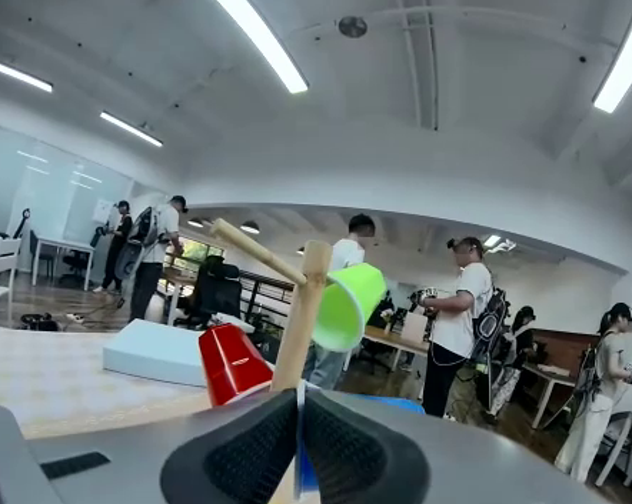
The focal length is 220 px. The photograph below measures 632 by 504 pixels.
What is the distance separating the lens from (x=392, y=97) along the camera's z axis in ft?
8.95

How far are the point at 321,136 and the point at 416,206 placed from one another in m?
1.92

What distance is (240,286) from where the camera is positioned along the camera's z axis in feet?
8.18

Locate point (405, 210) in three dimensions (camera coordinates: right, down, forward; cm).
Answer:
(113.3, -54.2, 268.5)

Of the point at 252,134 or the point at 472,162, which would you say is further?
the point at 252,134

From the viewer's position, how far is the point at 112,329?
190.4 centimetres

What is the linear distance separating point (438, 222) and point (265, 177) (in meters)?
2.82

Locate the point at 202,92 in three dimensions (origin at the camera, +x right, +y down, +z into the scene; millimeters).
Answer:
(-1959, -2971, 3230)

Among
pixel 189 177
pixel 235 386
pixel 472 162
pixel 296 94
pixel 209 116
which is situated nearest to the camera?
pixel 235 386

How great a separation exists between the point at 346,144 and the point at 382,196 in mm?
1053

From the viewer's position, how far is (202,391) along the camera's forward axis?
1.314ft

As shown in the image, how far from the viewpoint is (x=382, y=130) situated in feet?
9.95

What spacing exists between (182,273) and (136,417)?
295.2 cm

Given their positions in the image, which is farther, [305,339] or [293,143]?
[293,143]

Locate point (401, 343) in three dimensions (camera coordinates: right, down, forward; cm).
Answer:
(95.8, 98.6, 218.2)

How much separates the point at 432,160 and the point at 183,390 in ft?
10.94

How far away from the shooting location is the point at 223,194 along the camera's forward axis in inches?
160.90

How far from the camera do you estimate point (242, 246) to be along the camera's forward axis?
107 mm

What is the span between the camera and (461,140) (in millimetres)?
2567

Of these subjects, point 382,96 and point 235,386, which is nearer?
point 235,386

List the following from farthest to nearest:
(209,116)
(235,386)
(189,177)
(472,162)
(189,177), (209,116), (472,162), (235,386)

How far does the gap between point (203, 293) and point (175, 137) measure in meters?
4.54

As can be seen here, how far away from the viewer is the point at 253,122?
152.37 inches
